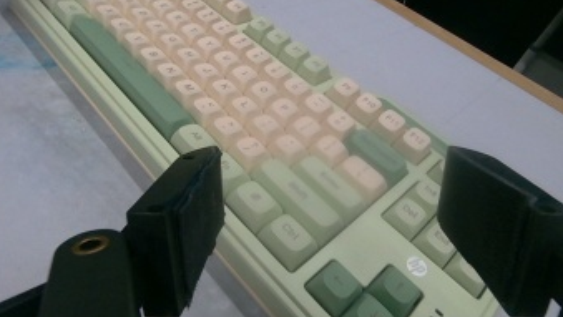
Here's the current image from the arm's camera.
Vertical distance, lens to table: 6.4 in
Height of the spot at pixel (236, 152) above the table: 1.1 in
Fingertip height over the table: 3.2 in
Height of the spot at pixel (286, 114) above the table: 1.2 in
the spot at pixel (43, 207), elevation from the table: 0.0 in
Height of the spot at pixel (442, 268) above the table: 1.0 in
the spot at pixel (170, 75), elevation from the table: 1.2 in
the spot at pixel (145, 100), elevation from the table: 1.1 in
